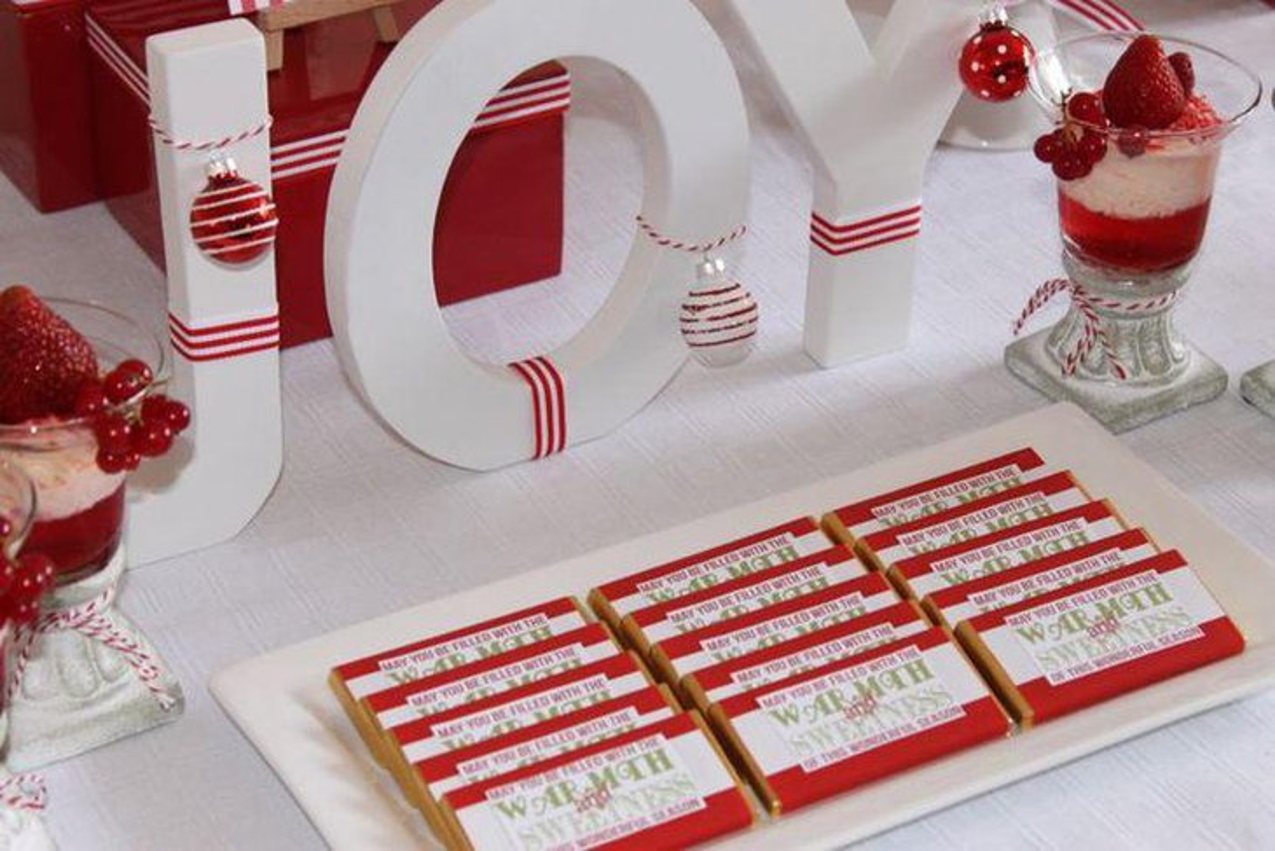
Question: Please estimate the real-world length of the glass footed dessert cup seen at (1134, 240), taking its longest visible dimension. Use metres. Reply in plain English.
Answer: The length of the glass footed dessert cup seen at (1134, 240) is about 0.13 m.

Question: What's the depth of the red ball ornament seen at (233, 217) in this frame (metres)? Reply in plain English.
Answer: From where the picture was taken, the red ball ornament seen at (233, 217) is about 1.15 m away.

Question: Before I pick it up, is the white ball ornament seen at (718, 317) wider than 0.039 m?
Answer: no

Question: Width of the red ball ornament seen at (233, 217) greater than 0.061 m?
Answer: no

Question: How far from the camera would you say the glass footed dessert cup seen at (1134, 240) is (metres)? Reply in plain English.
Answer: Judging by eye, the glass footed dessert cup seen at (1134, 240) is 1.26 m from the camera.

